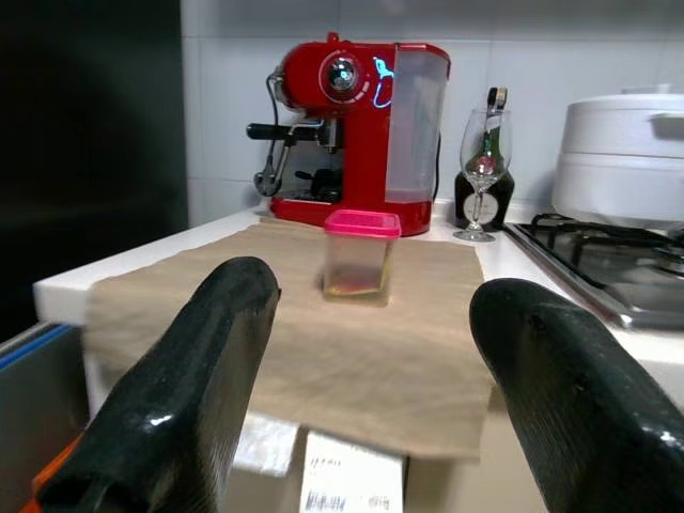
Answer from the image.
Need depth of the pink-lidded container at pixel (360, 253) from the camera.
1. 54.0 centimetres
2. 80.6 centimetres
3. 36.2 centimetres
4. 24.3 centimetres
3. 36.2 centimetres
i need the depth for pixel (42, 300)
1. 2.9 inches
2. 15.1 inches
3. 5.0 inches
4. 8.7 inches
2. 15.1 inches
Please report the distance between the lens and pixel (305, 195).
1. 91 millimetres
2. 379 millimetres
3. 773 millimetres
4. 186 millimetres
3. 773 millimetres
